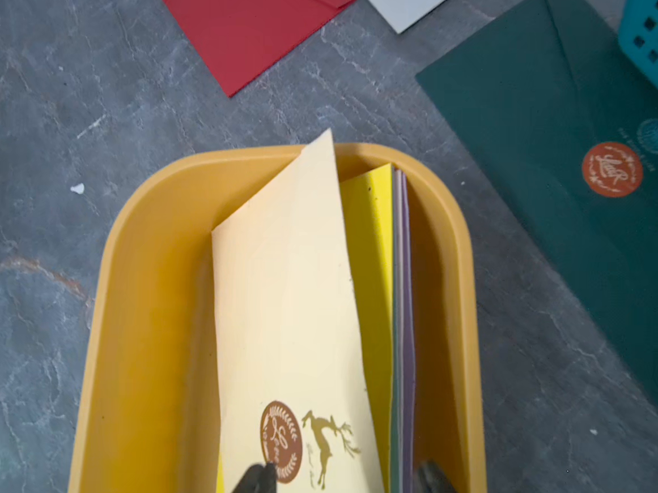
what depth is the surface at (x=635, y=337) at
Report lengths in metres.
0.186 m
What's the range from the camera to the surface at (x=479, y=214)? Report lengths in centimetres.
21.6 cm
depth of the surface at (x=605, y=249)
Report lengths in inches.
7.8 in
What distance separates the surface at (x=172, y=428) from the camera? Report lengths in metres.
0.206 m
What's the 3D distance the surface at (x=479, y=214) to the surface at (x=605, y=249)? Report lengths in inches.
2.6 in
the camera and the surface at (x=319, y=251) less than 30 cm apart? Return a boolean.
true
